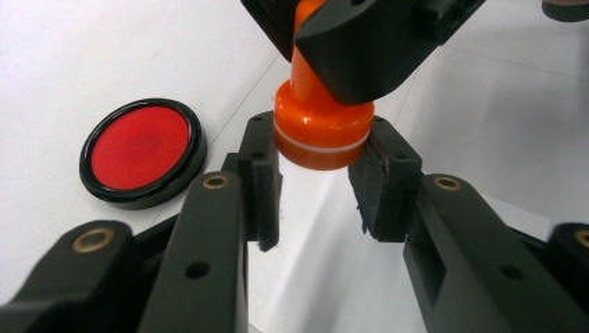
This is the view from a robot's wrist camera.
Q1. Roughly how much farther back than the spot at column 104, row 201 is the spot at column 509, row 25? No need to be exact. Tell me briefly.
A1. 4 centimetres behind.

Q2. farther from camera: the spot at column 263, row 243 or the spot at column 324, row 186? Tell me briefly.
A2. The spot at column 324, row 186 is the more distant one.

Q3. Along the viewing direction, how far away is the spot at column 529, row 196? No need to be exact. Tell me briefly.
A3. About 14 centimetres.

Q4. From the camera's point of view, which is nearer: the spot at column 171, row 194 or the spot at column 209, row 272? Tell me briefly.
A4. The spot at column 209, row 272.

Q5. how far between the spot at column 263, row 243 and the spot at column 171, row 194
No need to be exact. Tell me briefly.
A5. About 9 centimetres apart.

